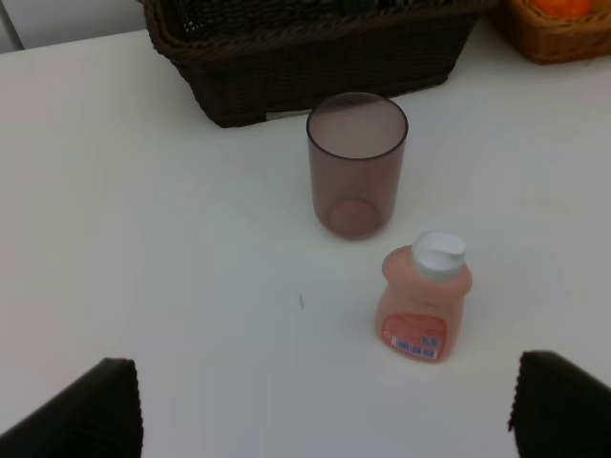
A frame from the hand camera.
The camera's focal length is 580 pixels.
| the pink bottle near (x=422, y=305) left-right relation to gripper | right |
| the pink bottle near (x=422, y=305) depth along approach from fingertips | 19.1 centimetres |
